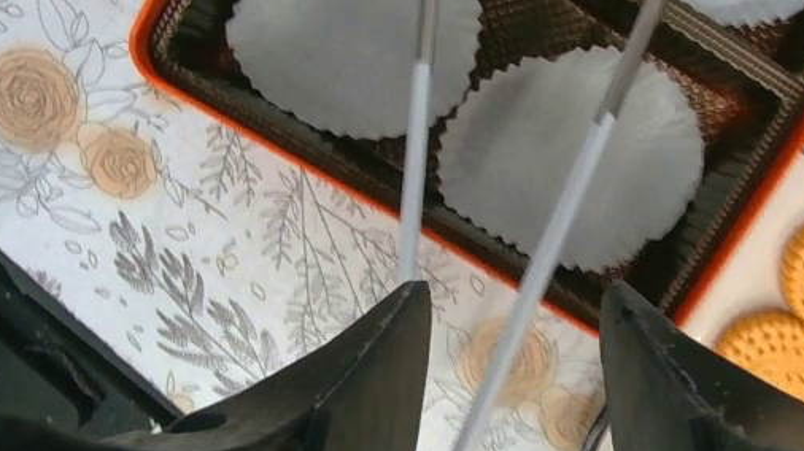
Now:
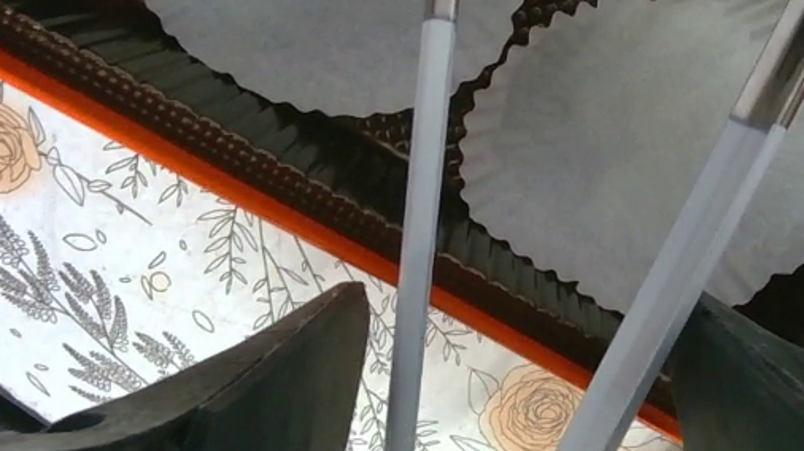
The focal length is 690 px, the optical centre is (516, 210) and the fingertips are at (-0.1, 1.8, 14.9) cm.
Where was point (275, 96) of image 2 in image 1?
[320, 126]
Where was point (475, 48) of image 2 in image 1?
[447, 95]
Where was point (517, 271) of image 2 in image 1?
[478, 238]
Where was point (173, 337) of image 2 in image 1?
[236, 304]
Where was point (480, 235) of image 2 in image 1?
[452, 215]
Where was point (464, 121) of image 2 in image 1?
[440, 139]
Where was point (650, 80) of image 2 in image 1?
[556, 113]
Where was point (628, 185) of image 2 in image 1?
[545, 181]
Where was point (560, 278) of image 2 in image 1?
[505, 242]
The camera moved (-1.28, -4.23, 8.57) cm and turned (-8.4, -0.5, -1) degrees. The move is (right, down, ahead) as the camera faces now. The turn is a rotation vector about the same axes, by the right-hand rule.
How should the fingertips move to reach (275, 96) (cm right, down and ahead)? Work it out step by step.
Match in image 1: (320, 126)
Lens distortion: small
With the camera's turn undone = (320, 126) rotated by (8.4, 0.5, 1) degrees = (323, 18)
Parallax in y = 18 - 96 = -78 px
Pixels from centre = 18 - 210 = -192 px
Depth = (focal length * move down - pixels from centre * move ahead) / parallax = (690 * (-4.23) - (-192) * 8.57) / (-78) = (-2918.7 - (-1645.44)) / (-78) = -1273.26 / (-78) = 16.3 cm
Right of the camera = (x - centre x) * depth / focal length = (275 - 516) * 16.3 / 690 = -5.7 cm
Down from the camera = (y - centre y) * depth / focal length = (96 - 210) * 16.3 / 690 = -2.7 cm
From the fingertips = (right, down, depth) - fingertips = (-5.7, -2.7, 16.3) - (-0.1, 1.8, 14.9) = (-5.6, -4.5, 1.4) cm
Between the fingers? no
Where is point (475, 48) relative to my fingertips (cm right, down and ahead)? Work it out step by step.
Match in image 1: (447, 95)
Lens distortion: small
With the camera's turn undone = (447, 95) rotated by (8.4, 0.5, 1) degrees = (454, -13)
Parallax in y = -13 - 48 = -61 px
Pixels from centre = -13 - 210 = -223 px
Depth = (focal length * move down - pixels from centre * move ahead) / parallax = (690 * (-4.23) - (-223) * 8.57) / (-61) = (-2918.7 - (-1911.11)) / (-61) = -1007.59 / (-61) = 16.5 cm
Right of the camera = (x - centre x) * depth / focal length = (475 - 516) * 16.5 / 690 = -1.0 cm
Down from the camera = (y - centre y) * depth / focal length = (48 - 210) * 16.5 / 690 = -3.9 cm
From the fingertips = (right, down, depth) - fingertips = (-1.0, -3.9, 16.5) - (-0.1, 1.8, 14.9) = (-0.9, -5.7, 1.6) cm
Between the fingers? no
